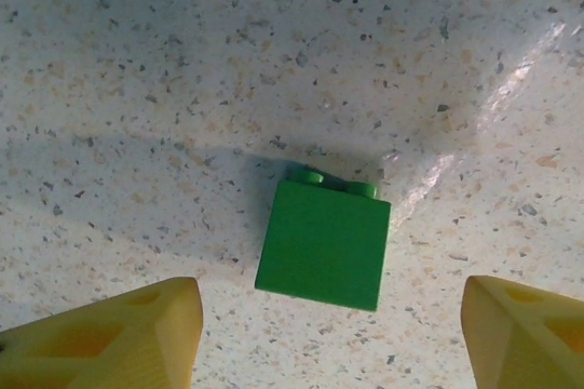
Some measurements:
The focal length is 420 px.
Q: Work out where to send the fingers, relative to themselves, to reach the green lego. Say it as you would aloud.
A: Left zero centimetres, up zero centimetres, forward two centimetres
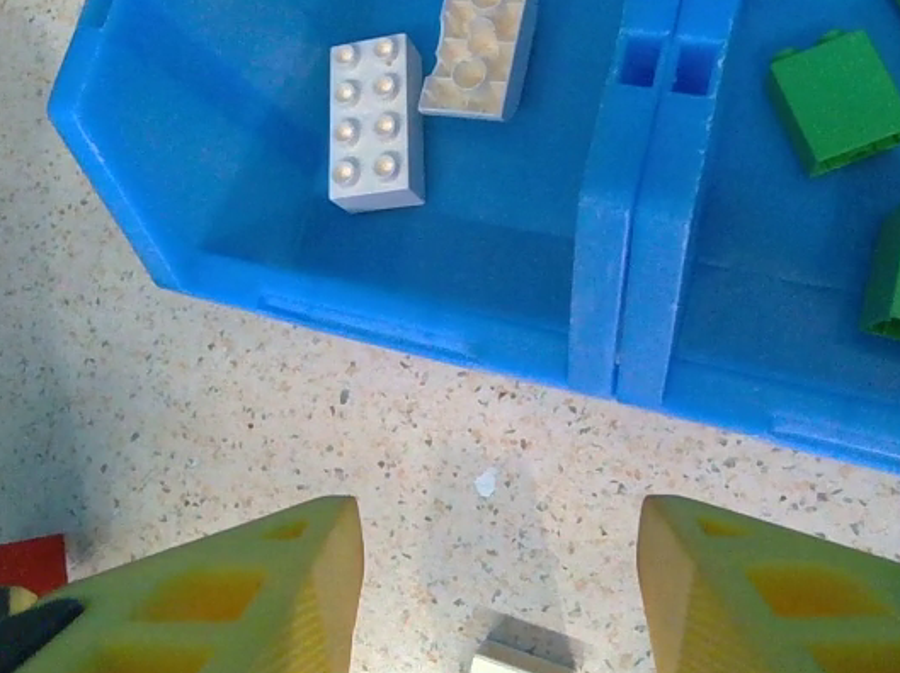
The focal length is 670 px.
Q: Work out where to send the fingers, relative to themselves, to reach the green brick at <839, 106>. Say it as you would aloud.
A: Right eleven centimetres, up three centimetres, forward fifteen centimetres
